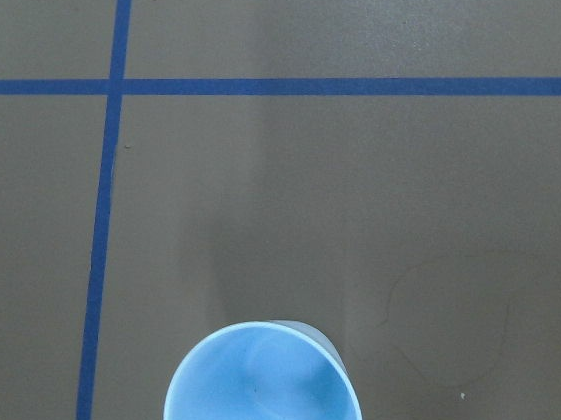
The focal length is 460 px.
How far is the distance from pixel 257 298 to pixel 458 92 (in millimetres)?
160

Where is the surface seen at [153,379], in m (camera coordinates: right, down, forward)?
(-0.074, 0.099, 0.268)

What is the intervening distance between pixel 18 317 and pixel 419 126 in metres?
0.27

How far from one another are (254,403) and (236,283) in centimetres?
6.6

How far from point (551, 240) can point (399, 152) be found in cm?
9.1

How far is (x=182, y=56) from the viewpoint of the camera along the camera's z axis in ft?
0.93

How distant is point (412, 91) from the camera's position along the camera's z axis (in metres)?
0.26

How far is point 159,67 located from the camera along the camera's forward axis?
0.939 feet

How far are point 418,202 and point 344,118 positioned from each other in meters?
0.06

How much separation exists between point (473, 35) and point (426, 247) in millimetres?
121

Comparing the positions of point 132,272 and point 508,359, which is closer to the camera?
point 508,359

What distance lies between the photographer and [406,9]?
0.27 meters

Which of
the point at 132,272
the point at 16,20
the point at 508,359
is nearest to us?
the point at 508,359

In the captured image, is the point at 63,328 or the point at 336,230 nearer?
the point at 336,230

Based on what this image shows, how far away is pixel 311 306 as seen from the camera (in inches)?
10.14

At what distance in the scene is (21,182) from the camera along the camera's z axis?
294mm

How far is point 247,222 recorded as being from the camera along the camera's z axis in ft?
0.88

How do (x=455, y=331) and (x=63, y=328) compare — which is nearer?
(x=455, y=331)

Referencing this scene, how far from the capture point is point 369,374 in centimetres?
24.9

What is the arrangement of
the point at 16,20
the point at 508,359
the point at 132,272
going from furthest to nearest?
the point at 16,20 → the point at 132,272 → the point at 508,359

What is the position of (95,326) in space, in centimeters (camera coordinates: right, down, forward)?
(-11.2, 7.0, 27.7)

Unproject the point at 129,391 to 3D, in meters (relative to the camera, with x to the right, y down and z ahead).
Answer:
(-0.089, 0.107, 0.270)

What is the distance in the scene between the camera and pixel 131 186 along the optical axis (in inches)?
11.10
